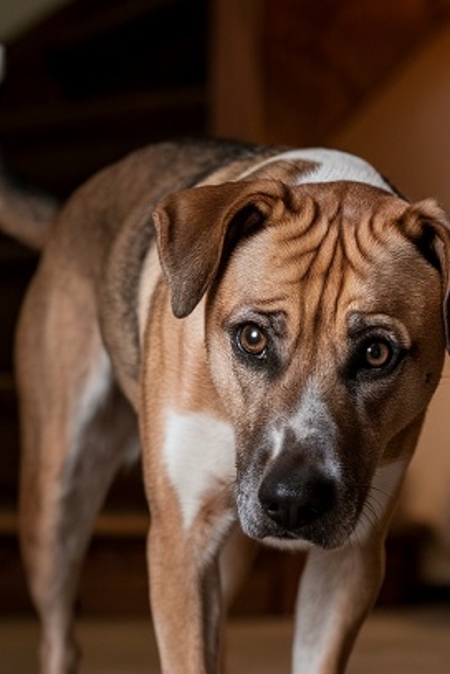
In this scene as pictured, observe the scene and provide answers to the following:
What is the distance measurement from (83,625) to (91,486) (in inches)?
76.0

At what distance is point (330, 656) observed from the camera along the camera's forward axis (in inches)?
97.4

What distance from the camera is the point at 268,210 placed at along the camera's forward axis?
2.32 metres

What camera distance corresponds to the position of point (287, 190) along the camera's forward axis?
91.9 inches

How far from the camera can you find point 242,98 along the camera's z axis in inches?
192

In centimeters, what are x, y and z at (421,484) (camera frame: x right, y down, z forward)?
(67, 50, 585)

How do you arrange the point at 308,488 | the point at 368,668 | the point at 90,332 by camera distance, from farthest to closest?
1. the point at 368,668
2. the point at 90,332
3. the point at 308,488

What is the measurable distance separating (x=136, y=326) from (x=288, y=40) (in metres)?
2.47

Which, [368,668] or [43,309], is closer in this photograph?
[43,309]

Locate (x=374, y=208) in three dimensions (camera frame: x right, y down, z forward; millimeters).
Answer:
(201, -172, 2322)

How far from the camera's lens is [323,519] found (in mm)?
2135

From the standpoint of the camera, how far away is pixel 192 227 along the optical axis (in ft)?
7.51

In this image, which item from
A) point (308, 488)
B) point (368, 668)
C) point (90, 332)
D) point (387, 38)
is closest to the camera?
point (308, 488)

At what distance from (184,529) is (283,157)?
0.59 m

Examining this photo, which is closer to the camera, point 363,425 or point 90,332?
point 363,425

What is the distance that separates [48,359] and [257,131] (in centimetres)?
197

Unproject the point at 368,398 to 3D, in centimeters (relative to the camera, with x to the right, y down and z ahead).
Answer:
(18, 8, 221)

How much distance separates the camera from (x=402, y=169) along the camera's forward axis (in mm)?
5866

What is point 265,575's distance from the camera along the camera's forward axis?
5.06 meters

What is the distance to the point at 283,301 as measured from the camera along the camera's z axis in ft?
7.30

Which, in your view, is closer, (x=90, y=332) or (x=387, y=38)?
(x=90, y=332)

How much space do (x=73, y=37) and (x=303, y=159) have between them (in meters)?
3.75

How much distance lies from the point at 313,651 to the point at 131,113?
10.4 ft
